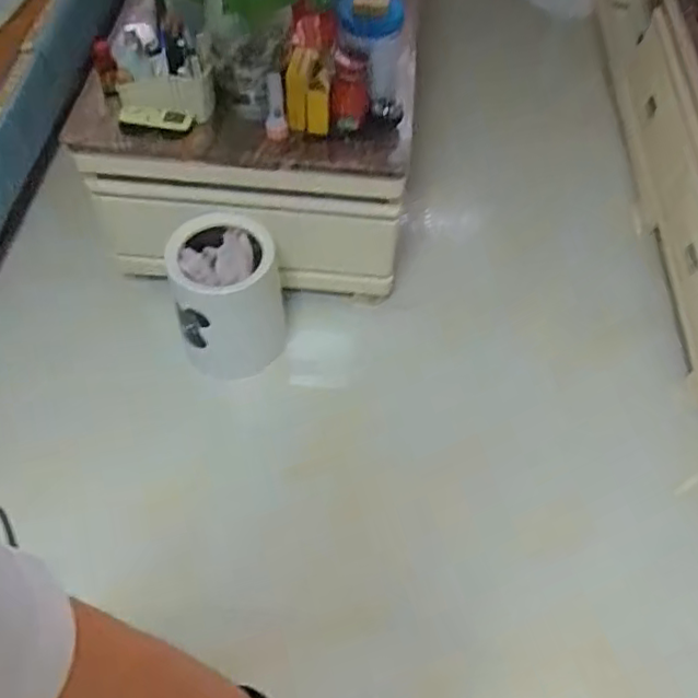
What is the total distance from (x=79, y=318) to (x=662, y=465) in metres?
1.417

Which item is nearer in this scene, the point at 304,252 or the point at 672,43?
the point at 304,252

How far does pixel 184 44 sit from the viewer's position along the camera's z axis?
1.328m

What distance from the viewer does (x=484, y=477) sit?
1.587m

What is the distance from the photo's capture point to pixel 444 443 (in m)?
1.548

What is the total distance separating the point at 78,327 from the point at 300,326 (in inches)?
22.43

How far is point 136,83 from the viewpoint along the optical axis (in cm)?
126.0

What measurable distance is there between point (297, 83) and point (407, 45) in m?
0.357

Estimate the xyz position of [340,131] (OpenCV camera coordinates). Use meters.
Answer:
(-0.016, -0.427, 1.298)

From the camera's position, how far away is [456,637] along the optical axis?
161.9 cm

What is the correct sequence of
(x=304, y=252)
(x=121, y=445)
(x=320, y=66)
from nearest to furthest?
(x=320, y=66) < (x=304, y=252) < (x=121, y=445)

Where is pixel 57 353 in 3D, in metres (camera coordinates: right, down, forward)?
(-0.719, 0.012, 1.629)

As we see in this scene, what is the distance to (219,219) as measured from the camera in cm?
137.3

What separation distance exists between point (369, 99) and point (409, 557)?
1.063 metres

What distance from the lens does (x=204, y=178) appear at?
132.7 cm

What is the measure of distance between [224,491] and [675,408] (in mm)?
1057

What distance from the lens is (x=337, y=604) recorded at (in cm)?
163.6

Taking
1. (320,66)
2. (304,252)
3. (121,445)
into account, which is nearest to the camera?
(320,66)

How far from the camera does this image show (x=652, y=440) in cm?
150.5

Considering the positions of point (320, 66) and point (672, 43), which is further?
point (672, 43)

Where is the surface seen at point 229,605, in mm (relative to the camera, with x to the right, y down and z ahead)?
(-292, 626, 1613)

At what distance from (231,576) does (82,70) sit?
1290 mm
